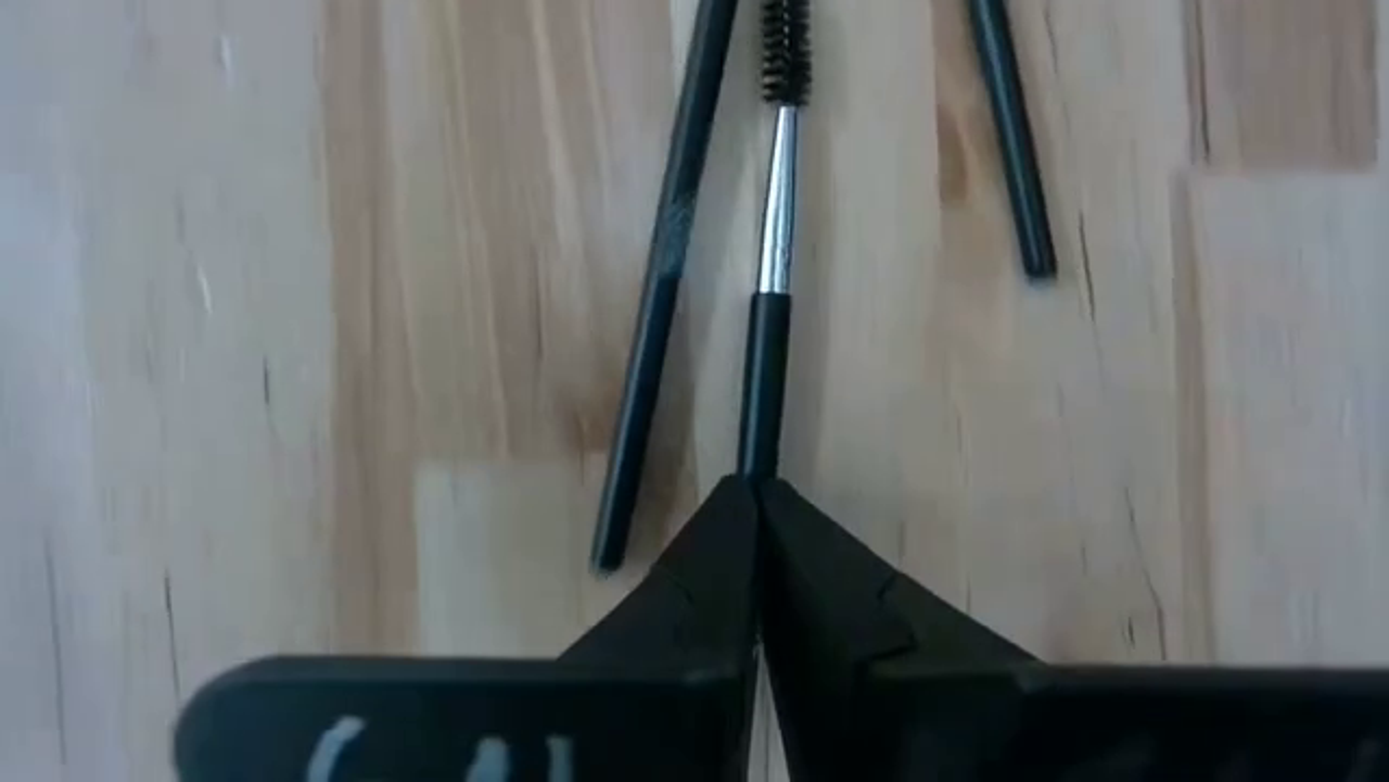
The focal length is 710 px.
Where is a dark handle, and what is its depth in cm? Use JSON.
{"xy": [769, 318], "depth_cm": 7.5}
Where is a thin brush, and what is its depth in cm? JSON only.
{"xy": [765, 376], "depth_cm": 7.5}
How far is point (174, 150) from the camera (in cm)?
6.6
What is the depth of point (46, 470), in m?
0.068
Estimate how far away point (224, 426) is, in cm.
7.0
